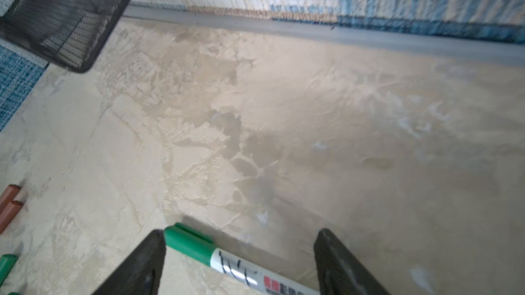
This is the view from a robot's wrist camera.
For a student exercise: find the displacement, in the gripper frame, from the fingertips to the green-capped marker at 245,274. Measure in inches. 0.2 right, 1.4 down and 0.3 forward
